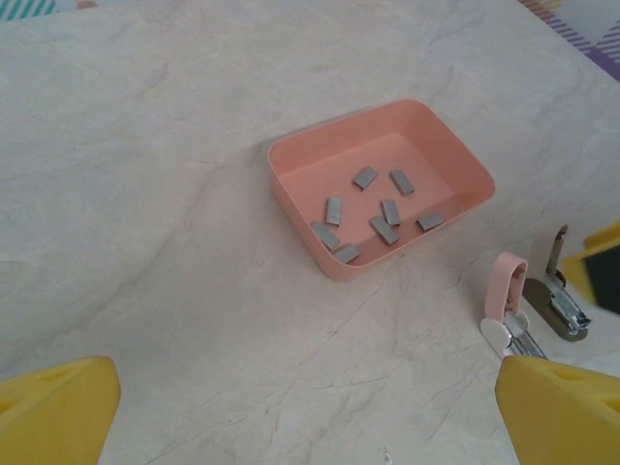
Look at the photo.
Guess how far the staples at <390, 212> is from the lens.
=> It's 13.8 inches away.
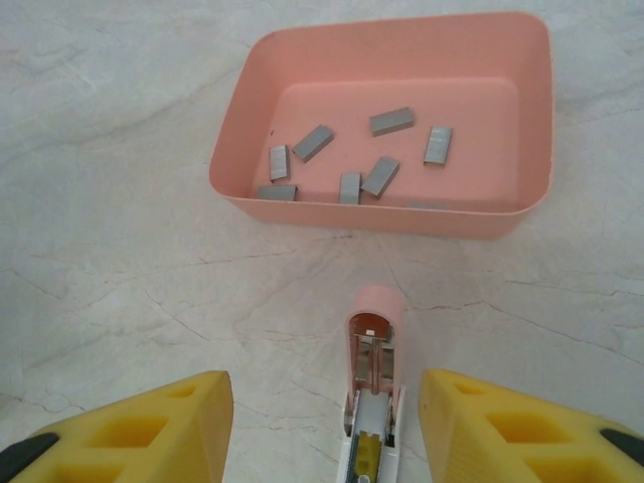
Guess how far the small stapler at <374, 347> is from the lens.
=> It's 6.3 inches away.
